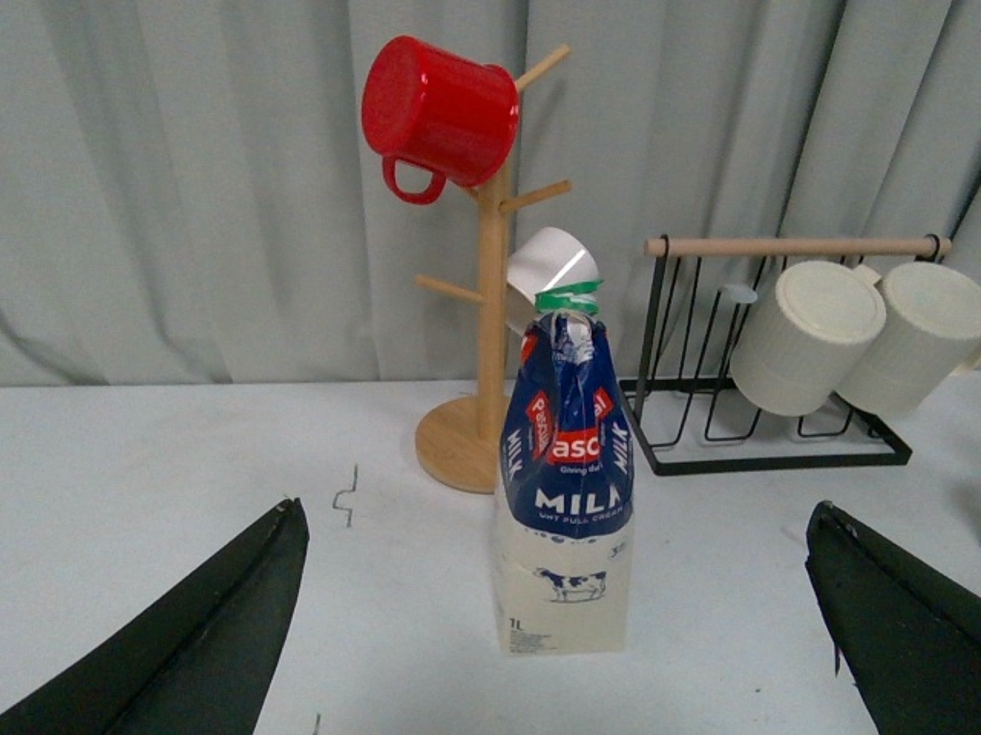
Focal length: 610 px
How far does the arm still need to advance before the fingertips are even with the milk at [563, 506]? 134 millimetres
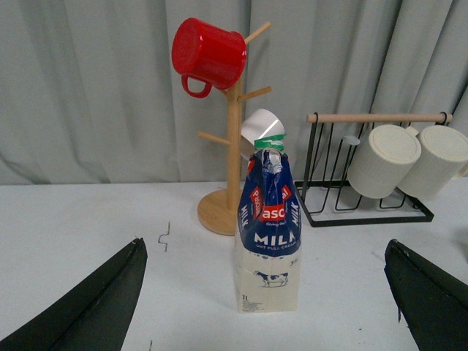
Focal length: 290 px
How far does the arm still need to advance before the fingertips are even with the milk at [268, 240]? 135 millimetres
